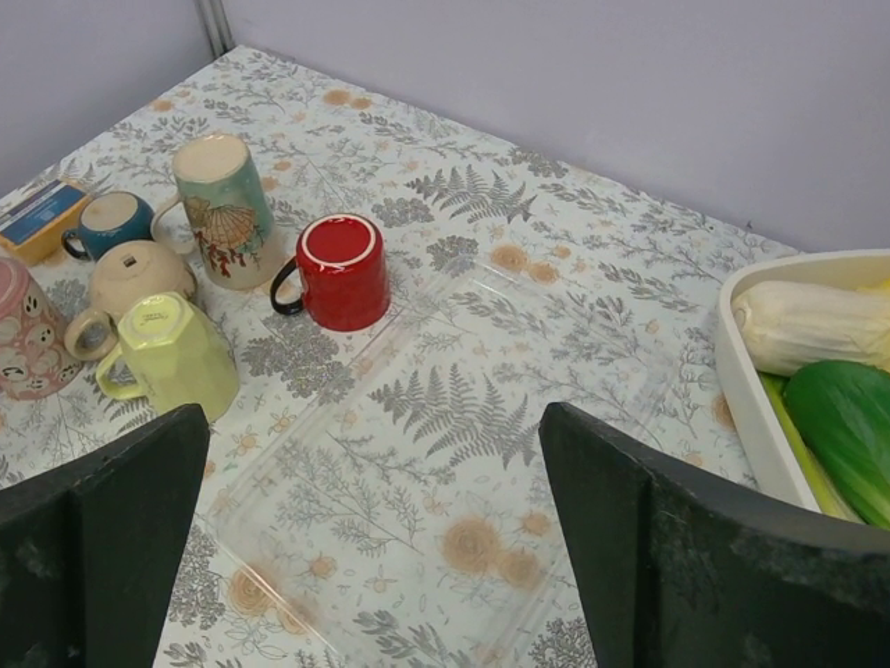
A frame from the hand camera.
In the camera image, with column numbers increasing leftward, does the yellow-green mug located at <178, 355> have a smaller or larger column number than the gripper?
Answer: larger
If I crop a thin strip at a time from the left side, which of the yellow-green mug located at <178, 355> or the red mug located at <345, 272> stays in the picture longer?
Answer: the red mug
